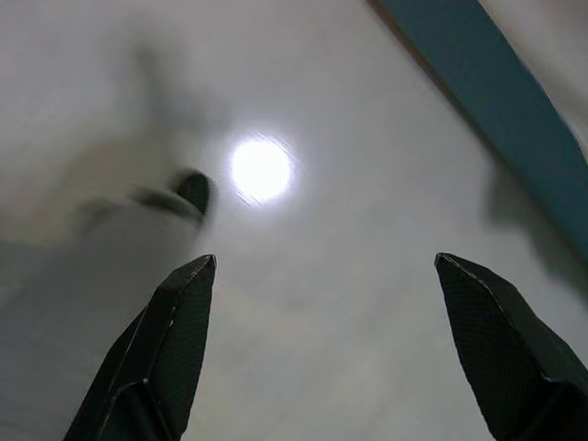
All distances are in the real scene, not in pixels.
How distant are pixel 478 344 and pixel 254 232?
1.855ft

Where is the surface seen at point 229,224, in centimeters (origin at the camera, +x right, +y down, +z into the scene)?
(-10.9, 1.5, 62.7)

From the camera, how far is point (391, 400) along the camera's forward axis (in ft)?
2.699

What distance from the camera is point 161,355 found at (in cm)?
7.3

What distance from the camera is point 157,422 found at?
2.79 inches

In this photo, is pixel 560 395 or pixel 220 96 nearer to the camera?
pixel 560 395

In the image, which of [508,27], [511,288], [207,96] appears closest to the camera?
[511,288]

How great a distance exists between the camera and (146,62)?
1.820ft

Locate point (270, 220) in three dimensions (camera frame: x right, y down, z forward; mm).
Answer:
(-41, 7, 645)

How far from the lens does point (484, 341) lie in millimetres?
85

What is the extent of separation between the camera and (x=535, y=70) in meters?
0.364

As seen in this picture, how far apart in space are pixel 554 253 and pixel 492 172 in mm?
259

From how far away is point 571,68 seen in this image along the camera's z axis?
12.97 inches

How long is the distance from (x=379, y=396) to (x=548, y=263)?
50.7 cm

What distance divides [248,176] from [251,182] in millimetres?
10

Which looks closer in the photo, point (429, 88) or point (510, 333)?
point (510, 333)

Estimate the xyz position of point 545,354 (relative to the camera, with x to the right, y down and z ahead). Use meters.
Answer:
(0.048, 0.026, 0.070)

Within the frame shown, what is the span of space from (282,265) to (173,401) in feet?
1.959

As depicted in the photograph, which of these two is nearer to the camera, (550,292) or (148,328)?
(148,328)

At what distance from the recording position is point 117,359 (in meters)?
0.073

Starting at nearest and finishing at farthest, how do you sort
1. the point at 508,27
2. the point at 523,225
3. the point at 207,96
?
the point at 508,27 → the point at 207,96 → the point at 523,225

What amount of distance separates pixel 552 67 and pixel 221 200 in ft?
1.532

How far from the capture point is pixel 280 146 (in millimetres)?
623
